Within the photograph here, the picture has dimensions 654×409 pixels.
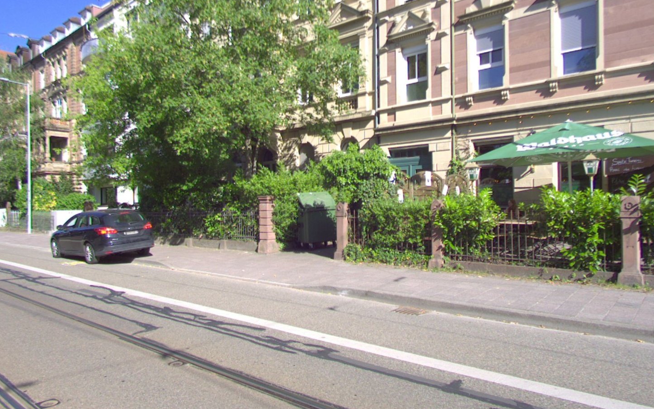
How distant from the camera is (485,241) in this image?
951 centimetres

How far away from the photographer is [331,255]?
13028 mm

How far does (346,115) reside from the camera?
15.8m

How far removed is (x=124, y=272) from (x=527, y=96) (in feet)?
42.4

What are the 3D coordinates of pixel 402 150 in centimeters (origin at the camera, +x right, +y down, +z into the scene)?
(285, -198, 1704)

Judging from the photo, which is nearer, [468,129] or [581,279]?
[581,279]

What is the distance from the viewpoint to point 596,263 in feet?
26.5

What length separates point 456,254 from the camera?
994 cm

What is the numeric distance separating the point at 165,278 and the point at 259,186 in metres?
4.08

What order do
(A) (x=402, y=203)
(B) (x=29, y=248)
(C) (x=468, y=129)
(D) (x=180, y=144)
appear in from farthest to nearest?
1. (B) (x=29, y=248)
2. (C) (x=468, y=129)
3. (D) (x=180, y=144)
4. (A) (x=402, y=203)

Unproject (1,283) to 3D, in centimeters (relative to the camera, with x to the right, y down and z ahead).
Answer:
(-704, 165, 953)

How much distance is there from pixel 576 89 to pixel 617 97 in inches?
46.9

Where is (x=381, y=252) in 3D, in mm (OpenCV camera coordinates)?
(1289, 1107, 10775)

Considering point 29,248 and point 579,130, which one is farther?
point 29,248

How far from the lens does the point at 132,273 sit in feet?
37.7

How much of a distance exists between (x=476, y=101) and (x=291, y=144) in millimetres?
8683

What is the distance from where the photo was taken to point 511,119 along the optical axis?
576 inches

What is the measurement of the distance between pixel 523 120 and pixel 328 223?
6934 mm

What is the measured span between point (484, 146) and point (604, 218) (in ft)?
25.7

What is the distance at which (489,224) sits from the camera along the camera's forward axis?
9.19 meters

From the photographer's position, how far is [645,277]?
7502 millimetres

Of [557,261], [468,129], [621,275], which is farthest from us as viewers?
[468,129]
